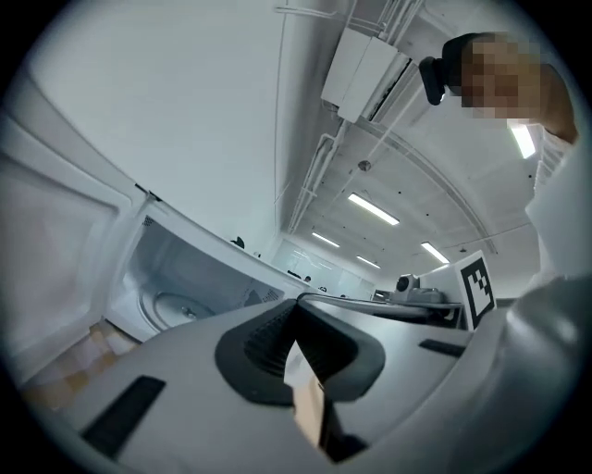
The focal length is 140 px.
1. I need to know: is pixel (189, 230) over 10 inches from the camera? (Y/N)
N.
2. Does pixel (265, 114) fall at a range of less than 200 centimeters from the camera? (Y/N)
Y.
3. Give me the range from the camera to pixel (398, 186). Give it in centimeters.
258.6 centimeters or so.
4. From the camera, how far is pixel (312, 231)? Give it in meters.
5.093 meters from the camera.
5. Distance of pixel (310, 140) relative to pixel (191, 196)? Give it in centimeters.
About 241.8 centimeters apart.
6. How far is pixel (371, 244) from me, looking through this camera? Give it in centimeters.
The depth is 496.5 centimeters.
